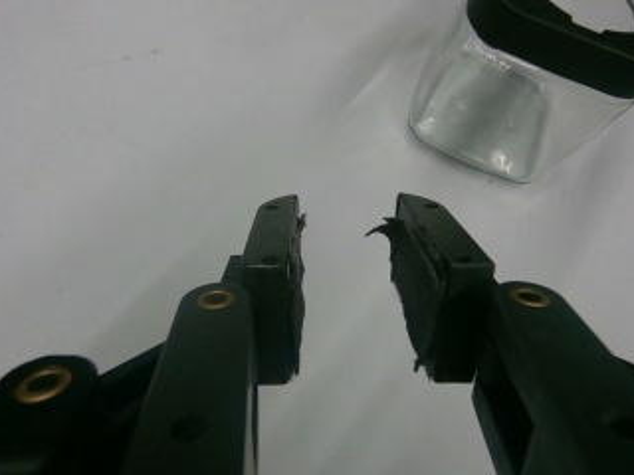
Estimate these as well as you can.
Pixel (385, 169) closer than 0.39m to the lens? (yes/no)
Yes.

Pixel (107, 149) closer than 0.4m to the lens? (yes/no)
Yes.

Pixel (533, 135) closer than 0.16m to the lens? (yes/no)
No.

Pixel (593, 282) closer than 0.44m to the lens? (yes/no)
Yes.

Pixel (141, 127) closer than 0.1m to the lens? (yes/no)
No.

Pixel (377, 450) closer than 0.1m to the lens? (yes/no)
No.

